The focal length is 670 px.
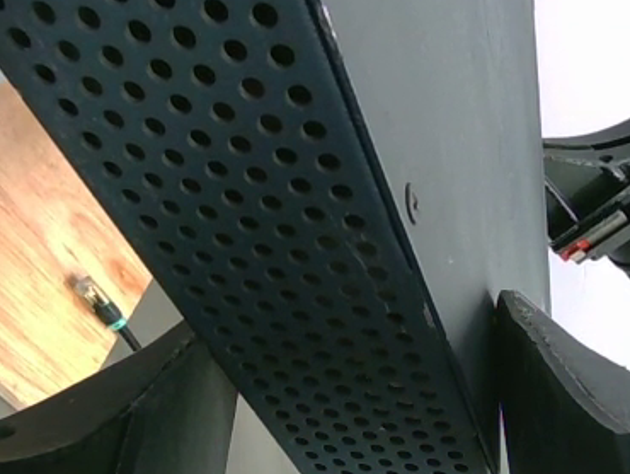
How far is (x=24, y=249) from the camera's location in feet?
1.335

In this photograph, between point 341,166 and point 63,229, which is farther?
point 63,229

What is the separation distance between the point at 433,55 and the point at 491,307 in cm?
5.5

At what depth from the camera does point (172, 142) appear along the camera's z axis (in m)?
0.087

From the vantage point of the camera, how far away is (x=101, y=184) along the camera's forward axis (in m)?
0.096

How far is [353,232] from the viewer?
91mm

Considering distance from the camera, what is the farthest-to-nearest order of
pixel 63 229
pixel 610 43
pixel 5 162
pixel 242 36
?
pixel 610 43 → pixel 63 229 → pixel 5 162 → pixel 242 36

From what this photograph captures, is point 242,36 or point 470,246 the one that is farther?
point 470,246

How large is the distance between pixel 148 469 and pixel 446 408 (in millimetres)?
53

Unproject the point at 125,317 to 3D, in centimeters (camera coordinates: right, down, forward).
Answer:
(-13.1, 5.6, 47.3)

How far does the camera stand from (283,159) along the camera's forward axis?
0.282 feet

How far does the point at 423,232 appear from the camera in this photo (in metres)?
0.098

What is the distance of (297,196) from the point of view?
8.9cm

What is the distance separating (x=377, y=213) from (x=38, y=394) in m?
0.370

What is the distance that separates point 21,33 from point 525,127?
246 mm

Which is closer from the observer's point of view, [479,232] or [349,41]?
[349,41]

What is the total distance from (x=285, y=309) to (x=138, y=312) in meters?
0.411

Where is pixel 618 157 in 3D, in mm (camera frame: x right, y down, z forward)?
(191, -50, 404)

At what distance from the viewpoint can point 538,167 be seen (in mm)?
325

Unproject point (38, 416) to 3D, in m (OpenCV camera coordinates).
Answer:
(-0.034, 0.022, 0.085)

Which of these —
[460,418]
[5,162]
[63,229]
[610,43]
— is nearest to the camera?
[460,418]

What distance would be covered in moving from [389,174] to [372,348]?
3.5 cm

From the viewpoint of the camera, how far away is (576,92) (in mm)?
870
